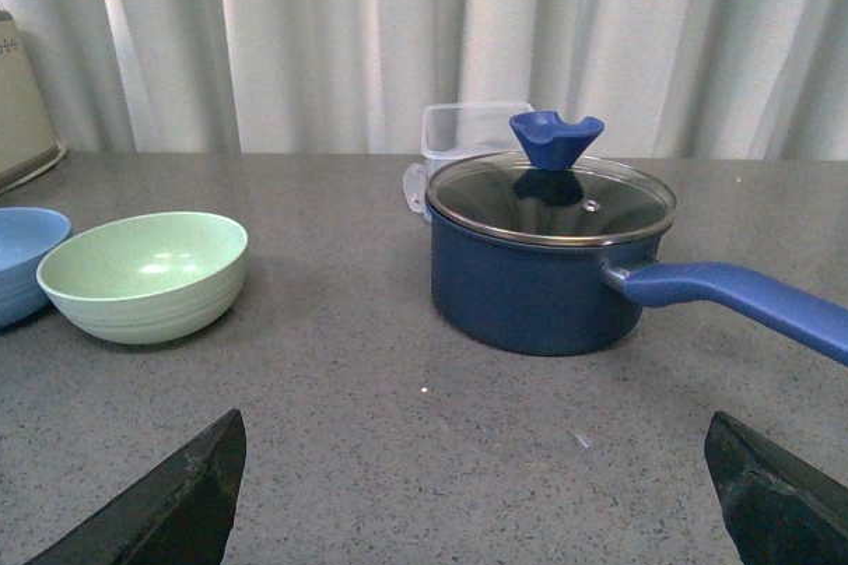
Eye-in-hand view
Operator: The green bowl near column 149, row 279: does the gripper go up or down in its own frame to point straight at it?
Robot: The gripper should go down.
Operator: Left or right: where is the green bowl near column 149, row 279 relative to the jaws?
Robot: Left, as far as I can tell.
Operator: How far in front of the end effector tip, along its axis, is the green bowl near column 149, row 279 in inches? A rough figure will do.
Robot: About 12 inches, forward only.
